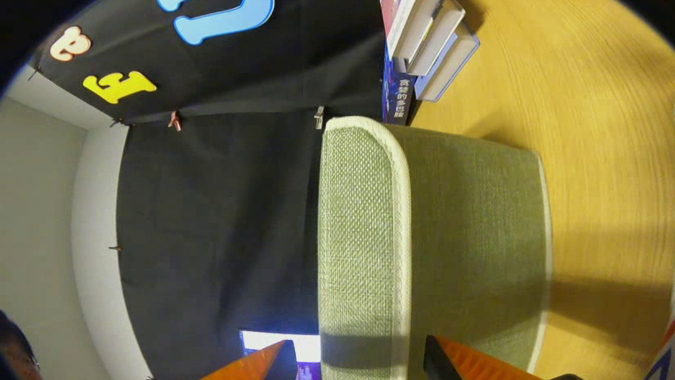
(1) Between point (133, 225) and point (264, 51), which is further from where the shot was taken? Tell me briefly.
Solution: Point (133, 225).
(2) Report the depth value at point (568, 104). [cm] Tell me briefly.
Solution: Point (568, 104) sits about 14.6 centimeters away.
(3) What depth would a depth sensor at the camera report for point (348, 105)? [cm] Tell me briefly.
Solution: It's 112.8 centimeters away.
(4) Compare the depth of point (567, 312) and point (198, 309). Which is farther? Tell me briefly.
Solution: Farther: point (198, 309)
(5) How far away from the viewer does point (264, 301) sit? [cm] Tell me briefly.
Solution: Estimated at 101.0 centimeters.
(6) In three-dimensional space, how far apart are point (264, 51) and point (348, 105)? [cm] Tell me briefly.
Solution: I'd say 45.5 centimeters.
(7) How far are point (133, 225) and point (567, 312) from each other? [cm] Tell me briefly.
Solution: Best guess: 163.4 centimeters.
